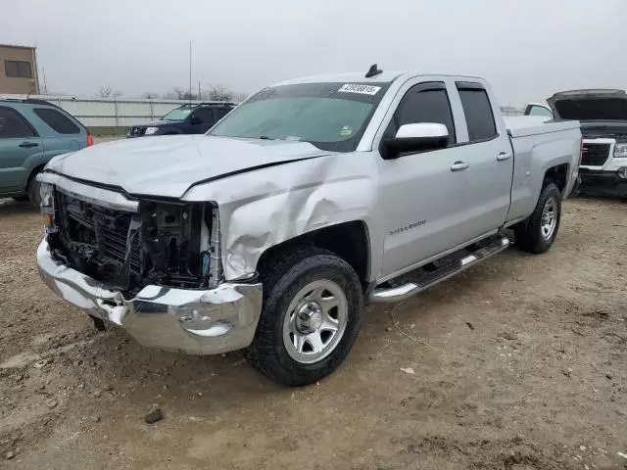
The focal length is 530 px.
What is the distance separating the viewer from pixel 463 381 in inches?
135

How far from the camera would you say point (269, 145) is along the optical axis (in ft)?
11.1

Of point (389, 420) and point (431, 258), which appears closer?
point (389, 420)

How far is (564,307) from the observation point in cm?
470

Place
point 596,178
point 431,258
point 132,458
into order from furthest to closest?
point 596,178, point 431,258, point 132,458

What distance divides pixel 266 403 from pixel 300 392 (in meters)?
0.23

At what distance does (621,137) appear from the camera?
32.0 feet

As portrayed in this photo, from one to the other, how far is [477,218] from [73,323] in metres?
3.42

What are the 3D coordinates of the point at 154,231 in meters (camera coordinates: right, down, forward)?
(-0.83, -0.02, 2.77)

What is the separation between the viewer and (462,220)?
437 centimetres

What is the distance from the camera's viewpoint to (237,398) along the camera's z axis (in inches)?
128

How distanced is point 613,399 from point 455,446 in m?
1.20

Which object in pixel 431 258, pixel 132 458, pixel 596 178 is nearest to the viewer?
pixel 132 458

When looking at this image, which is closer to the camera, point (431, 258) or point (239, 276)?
point (239, 276)

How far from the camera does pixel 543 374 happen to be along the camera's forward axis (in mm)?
3531

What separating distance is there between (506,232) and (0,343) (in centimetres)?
558

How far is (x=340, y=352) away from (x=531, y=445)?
122 centimetres

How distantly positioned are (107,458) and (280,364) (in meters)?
1.02

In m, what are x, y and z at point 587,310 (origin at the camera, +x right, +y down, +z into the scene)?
(2.39, 0.66, 4.63)

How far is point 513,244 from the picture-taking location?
645 cm

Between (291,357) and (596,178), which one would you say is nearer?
(291,357)

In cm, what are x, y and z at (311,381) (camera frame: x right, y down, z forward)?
(-2, 91, 332)

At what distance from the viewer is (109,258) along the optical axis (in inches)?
121
